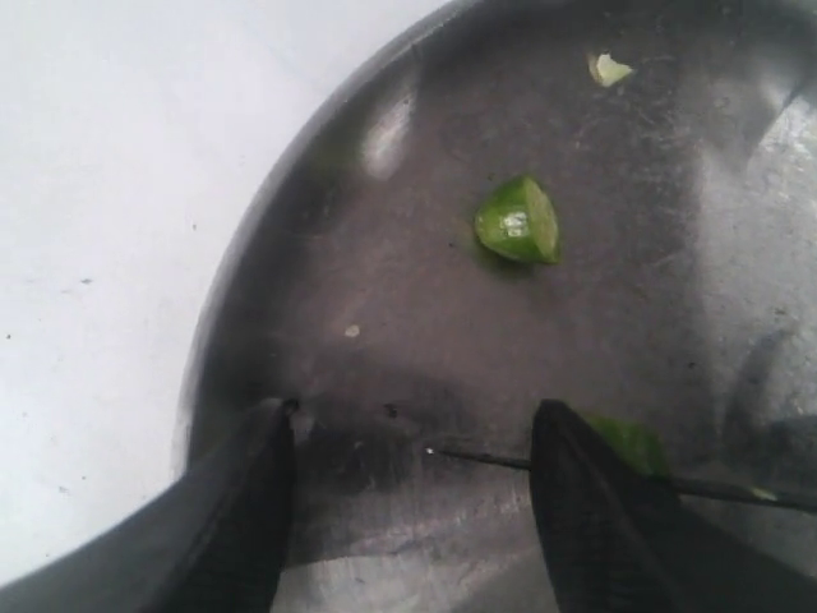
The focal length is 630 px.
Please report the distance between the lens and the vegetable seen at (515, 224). Roughly 150 mm from the viewpoint.
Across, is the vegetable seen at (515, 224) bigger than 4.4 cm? No
